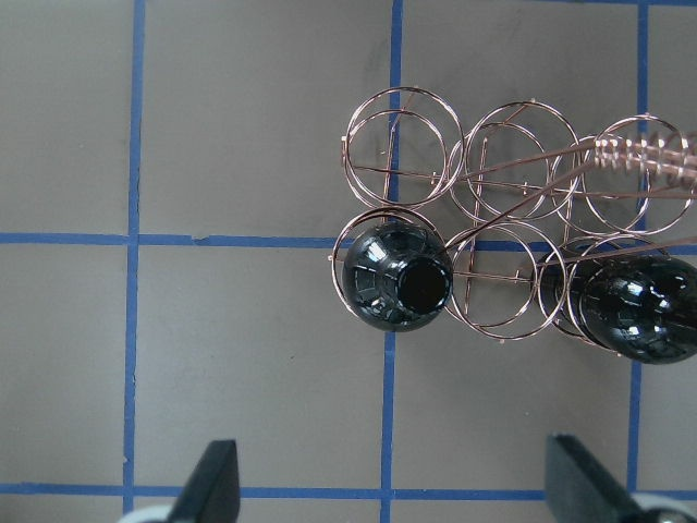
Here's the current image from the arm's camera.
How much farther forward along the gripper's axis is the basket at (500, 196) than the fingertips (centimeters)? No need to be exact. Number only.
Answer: 32
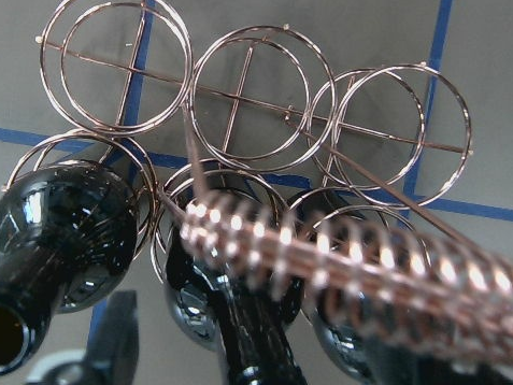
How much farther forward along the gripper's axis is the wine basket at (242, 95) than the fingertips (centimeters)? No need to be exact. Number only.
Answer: 24
